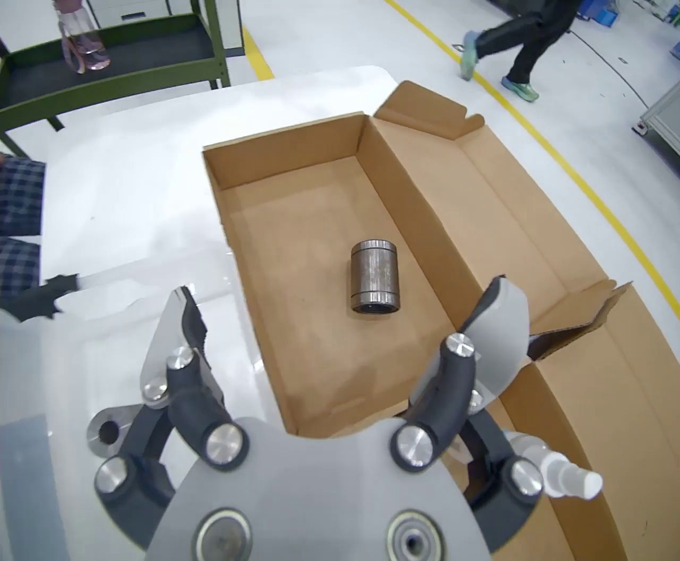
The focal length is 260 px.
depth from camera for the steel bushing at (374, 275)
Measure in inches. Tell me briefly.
From the viewpoint of this photo, the steel bushing at (374, 275) is 10 inches away.

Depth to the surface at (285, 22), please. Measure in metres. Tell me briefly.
The camera sees the surface at (285, 22) at a depth of 1.71 metres.

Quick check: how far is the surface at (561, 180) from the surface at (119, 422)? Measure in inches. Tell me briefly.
Straight-line distance, the surface at (561, 180) to the surface at (119, 422): 77 inches.

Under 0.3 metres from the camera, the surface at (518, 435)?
Yes

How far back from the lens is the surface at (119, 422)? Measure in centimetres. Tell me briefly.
The camera sees the surface at (119, 422) at a depth of 19 centimetres.

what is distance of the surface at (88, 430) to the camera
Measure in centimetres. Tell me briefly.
The surface at (88, 430) has a depth from the camera of 19 centimetres.

